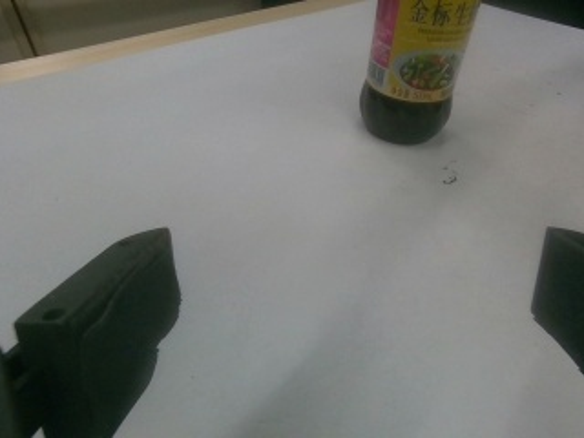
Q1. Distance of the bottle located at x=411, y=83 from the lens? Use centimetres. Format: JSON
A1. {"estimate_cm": 24}

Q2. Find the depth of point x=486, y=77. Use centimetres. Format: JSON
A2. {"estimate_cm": 37}

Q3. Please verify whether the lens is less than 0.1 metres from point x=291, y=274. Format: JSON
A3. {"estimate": false}

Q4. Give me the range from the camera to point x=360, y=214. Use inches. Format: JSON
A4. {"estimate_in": 9}

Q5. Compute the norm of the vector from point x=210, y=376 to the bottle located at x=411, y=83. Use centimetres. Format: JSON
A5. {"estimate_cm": 20}

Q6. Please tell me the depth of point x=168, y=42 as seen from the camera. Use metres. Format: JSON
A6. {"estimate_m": 0.45}

